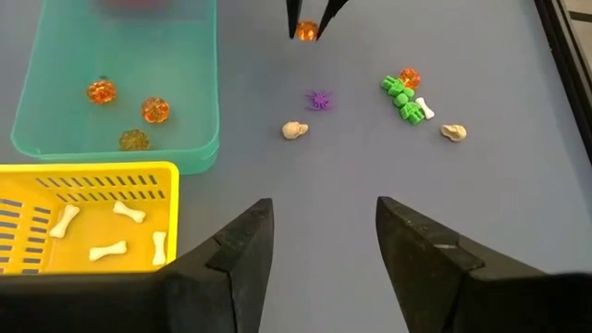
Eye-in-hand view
Q1. Tell me the gap between the fingertips and the white bone at (x=425, y=105). [cm]
A1. 25.5 centimetres

Q2. To aim at the purple spider at (x=320, y=100), must I shift up or down in what my camera sees?
A2. Up

